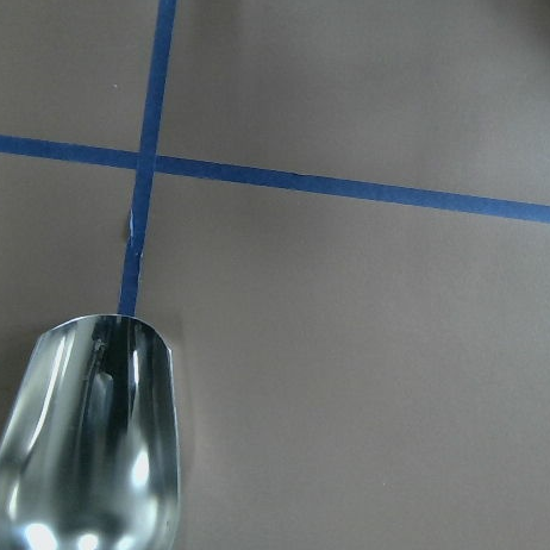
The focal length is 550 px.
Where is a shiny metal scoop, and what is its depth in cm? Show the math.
Location: (86, 472)
Edge pixels: (5, 432), (176, 432)
Size in the image = 176 − 5 = 171 px
Actual size ≈ 8.8 cm
Depth = focal length × actual size ÷ size in the image = 550 × 8.8 ÷ 171 = 28.3 cm
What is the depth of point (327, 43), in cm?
32.7
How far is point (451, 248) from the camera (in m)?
0.328
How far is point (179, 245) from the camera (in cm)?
31.9
